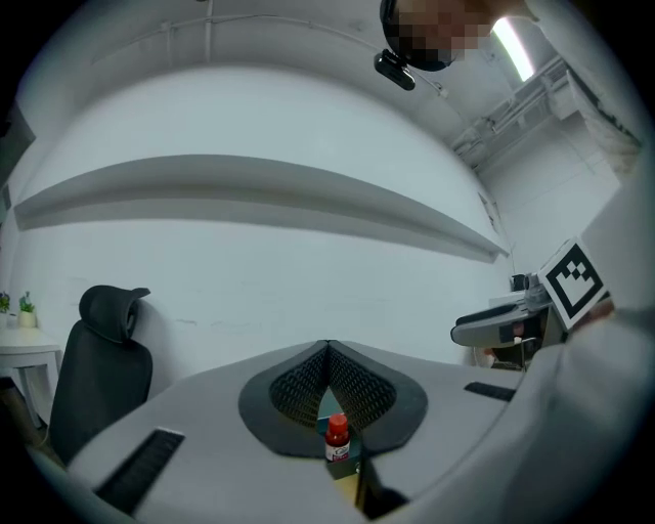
With the spot at pixel 247,232 set to zero depth, the spot at pixel 400,193 sits at 10 centimetres.
With the spot at pixel 269,306 set to zero depth, the spot at pixel 403,328 sits at 15 centimetres.
From where the picture was taken, the spot at pixel 406,195 is about 61 centimetres away.
The depth of the spot at pixel 310,314 is 50 centimetres.
